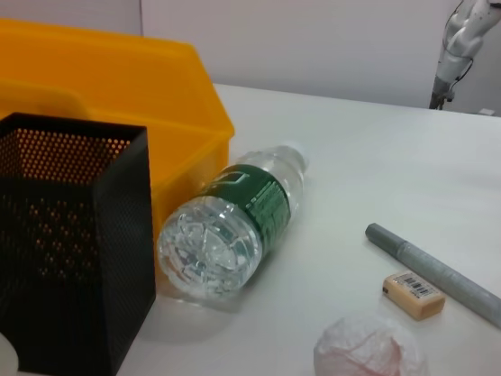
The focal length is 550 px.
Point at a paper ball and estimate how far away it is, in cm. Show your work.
Position in the image: (371, 366)
Edge pixels: (314, 361), (427, 367)
Apparent size = sqrt((427 - 314)^2 + (367 - 361)^2) = 113 px
Real size ≈ 5.1 cm
Depth = focal length * real size / apparent size = 550 * 5.1 / 113 = 24.8 cm
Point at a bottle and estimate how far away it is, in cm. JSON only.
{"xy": [234, 231], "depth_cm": 31.3}
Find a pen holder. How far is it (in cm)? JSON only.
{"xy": [68, 252], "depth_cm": 23.9}
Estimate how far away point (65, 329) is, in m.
0.26
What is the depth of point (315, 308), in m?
0.33
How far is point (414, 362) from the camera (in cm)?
24.4
